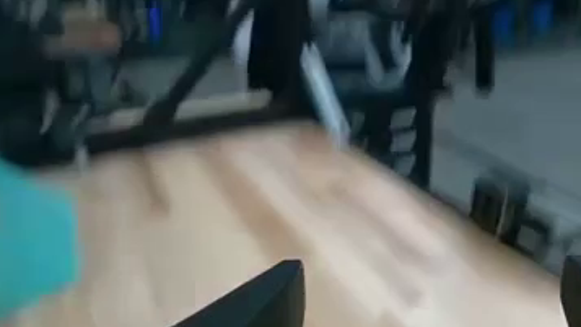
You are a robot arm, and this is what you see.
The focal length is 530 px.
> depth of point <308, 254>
Approximately 45.6 centimeters
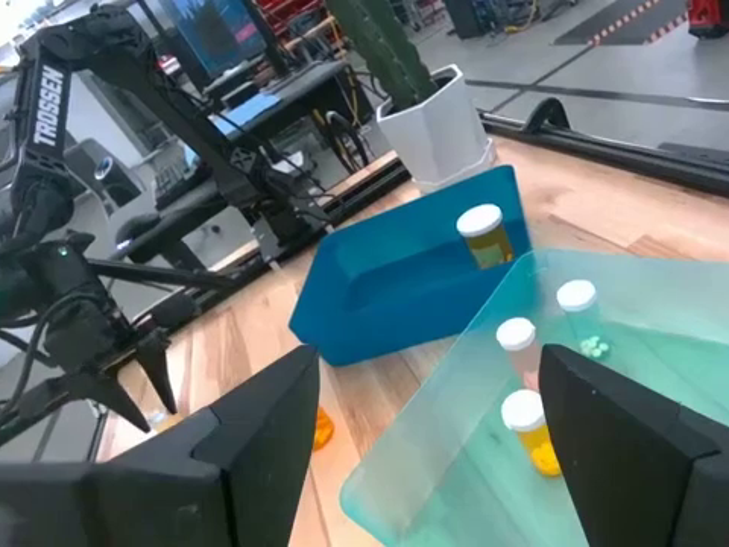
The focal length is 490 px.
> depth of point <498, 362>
Approximately 38.8 centimeters
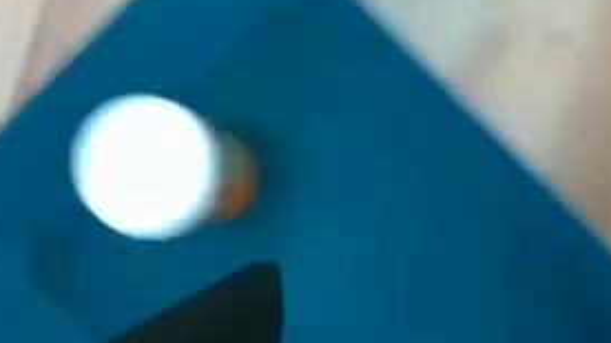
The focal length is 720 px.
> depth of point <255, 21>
Approximately 31.4 centimeters
